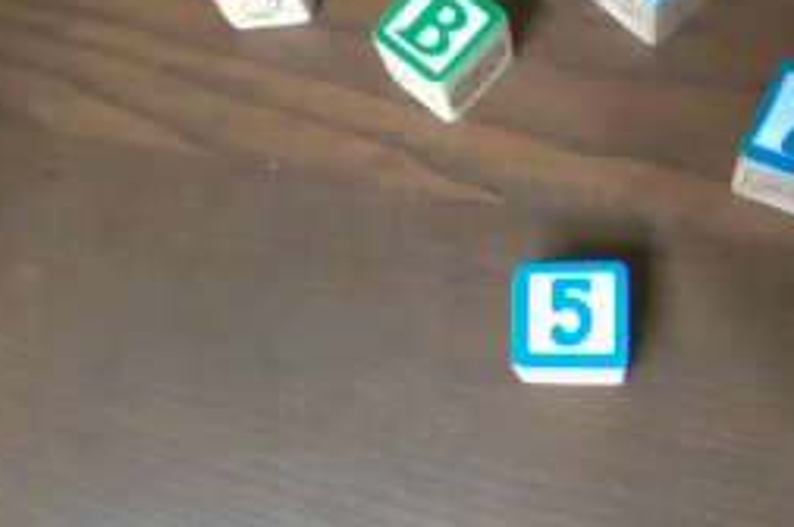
[request] Is the blue-lettered block seen at x=569, y=308 wider than what fits between fingers that open to 1 cm? Reply YES or NO.
[reply] YES
[request] To be horizontally centred in the wrist-camera photo, does the blue-lettered block seen at x=569, y=308 need to move right or left?
[reply] Left
